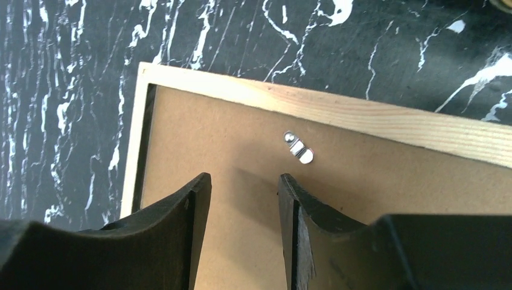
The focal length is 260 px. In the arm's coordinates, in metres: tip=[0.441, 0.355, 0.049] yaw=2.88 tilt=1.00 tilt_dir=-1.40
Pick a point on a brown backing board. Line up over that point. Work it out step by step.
Brown backing board: pixel (374, 175)
Going straight down, the gripper lands at: (262, 175)
Gap right in the picture ≈ 0.066 m
Gap up in the picture ≈ 0.003 m
Picture right, in the arm's axes = (cos(yaw), sin(yaw)) = (cos(2.88), sin(2.88)) = (-0.966, 0.259)
Picture up, in the arm's axes = (-sin(yaw), cos(yaw)) = (-0.259, -0.966)
Move = gap right × picture right + gap up × picture up = 0.066 × (-0.966, 0.259) + 0.003 × (-0.259, -0.966) = (-0.065, 0.014) m
Target = tip + move = (0.441, 0.355) + (-0.065, 0.014) = (0.376, 0.369) m
Length of the move = √((-0.065)² + 0.014²) = 0.066 m
Lined up to begin with (within 0.02 m)? 0.066 ≥ 0.02, so no
